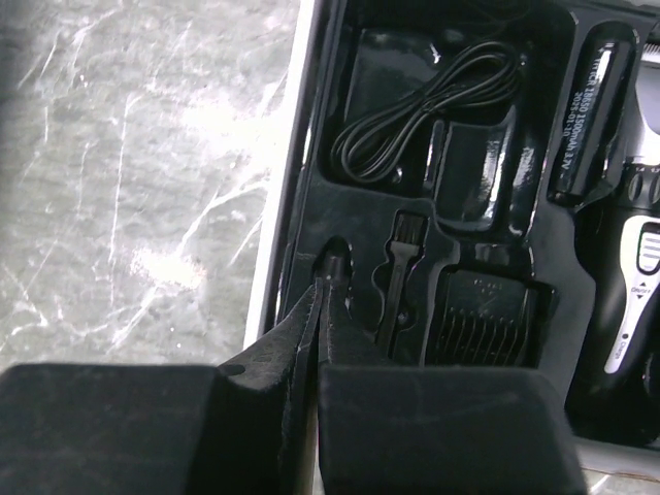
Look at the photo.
> Which direction, left or right in the image, do you nudge the small brush at (404, 246) to move it farther from the black-and-silver clipper at (624, 255)?
left
> Right or left: which direction should I push the black-and-silver clipper at (624, 255) to close its gap with the photo's centre line?
left
